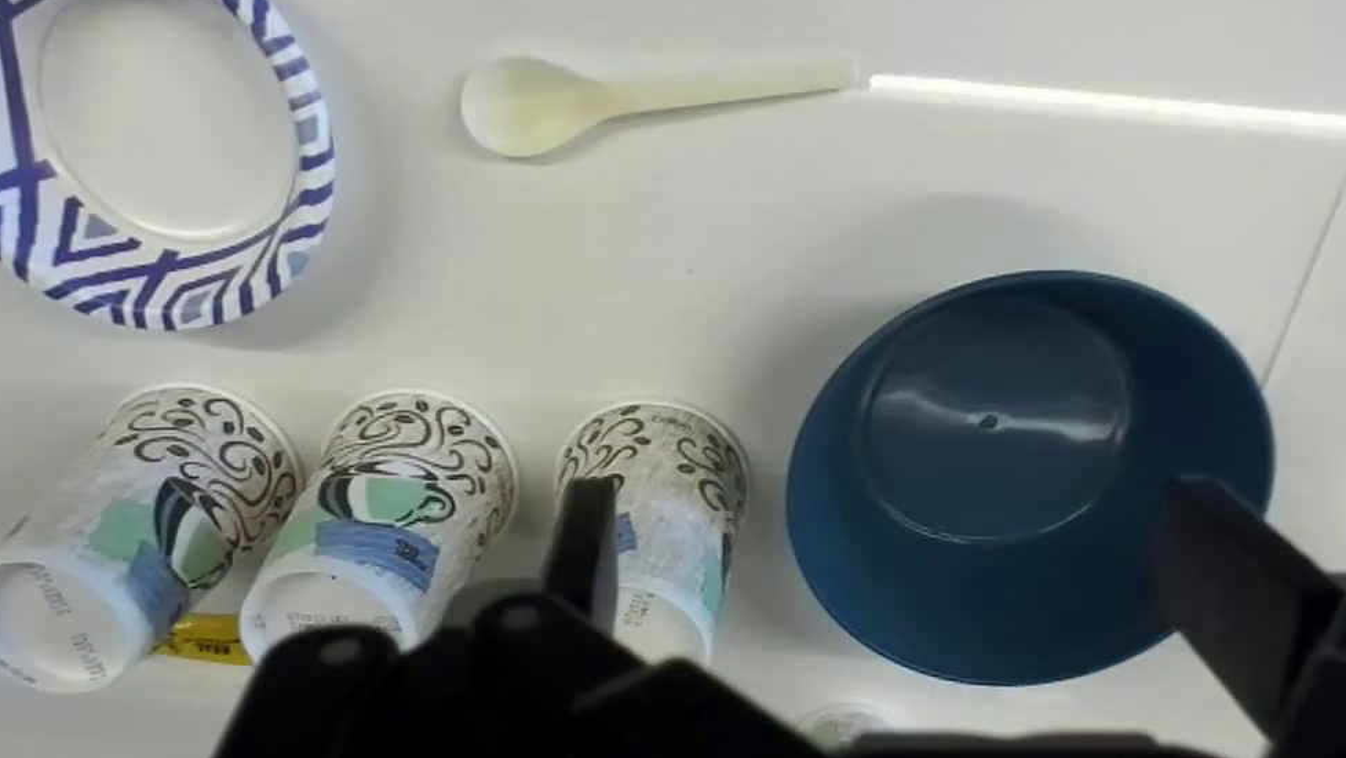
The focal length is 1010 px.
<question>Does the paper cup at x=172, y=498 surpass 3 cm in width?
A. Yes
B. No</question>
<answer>A</answer>
